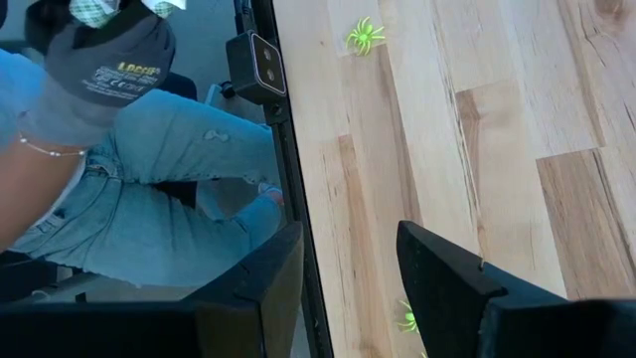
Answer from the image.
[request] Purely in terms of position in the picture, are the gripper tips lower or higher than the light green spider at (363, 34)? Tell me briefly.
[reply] In the picture, the gripper tips appear lower than the light green spider at (363, 34).
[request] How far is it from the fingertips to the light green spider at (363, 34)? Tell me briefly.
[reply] Around 0.224 meters to the light green spider at (363, 34).
